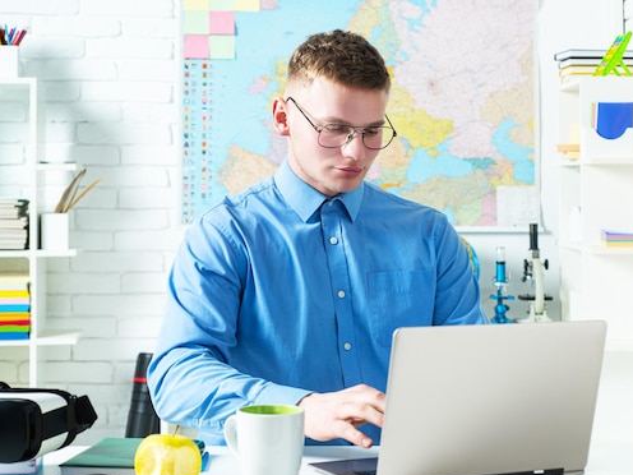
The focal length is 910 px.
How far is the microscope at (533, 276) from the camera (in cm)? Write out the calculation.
Edge pixels: (529, 224), (540, 322)
True size ≈ 36.3 cm
Size in pixels = √((540 − 529)² + (322 − 224)²) = 99 px
Depth = focal length × true size ÷ size in pixels = 910 × 36.3 ÷ 99 = 333.7 cm
